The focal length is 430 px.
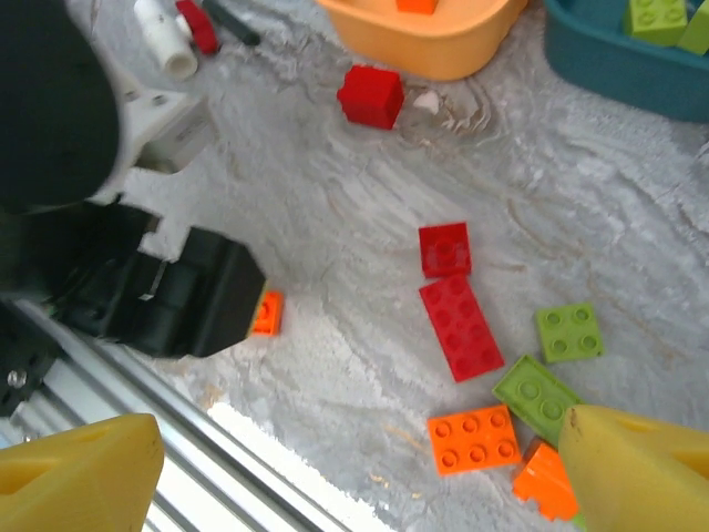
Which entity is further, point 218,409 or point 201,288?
point 218,409

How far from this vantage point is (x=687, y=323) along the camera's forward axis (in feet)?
0.837

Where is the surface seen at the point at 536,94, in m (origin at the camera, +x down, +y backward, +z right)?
(-0.129, -0.322, 0.135)

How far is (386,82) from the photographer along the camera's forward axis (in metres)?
0.319

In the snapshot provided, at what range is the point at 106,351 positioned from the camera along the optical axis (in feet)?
1.145

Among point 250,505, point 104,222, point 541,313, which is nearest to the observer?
point 104,222

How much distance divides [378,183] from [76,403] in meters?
0.295

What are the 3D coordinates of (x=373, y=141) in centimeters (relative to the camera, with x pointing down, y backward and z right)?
(-10.0, -34.4, 1.4)

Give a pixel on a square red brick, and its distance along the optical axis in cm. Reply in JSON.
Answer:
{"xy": [445, 249], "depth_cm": 28.1}

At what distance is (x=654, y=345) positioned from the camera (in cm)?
25.6

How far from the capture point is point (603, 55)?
269 millimetres

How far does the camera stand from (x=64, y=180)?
0.346 feet

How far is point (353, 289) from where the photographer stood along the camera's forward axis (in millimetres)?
312

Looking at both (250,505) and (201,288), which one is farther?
(250,505)

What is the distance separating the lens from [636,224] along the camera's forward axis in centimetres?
27.8

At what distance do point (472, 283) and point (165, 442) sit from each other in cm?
24.8

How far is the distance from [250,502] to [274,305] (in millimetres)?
132

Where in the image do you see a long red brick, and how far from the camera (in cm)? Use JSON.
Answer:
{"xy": [462, 326], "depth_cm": 26.8}

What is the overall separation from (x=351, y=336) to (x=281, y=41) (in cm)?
28.3
